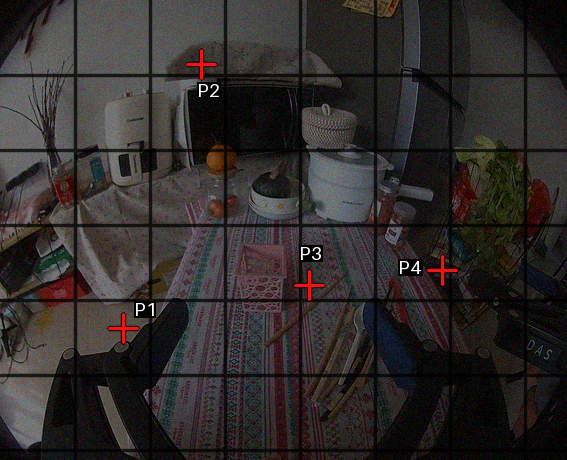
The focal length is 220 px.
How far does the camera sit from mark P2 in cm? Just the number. 41.6
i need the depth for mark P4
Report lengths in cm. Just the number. 54.7
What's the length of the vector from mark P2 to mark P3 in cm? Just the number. 62.0
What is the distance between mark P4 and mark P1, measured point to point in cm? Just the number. 112.2
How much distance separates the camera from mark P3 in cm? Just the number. 43.0
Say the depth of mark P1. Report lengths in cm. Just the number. 60.4
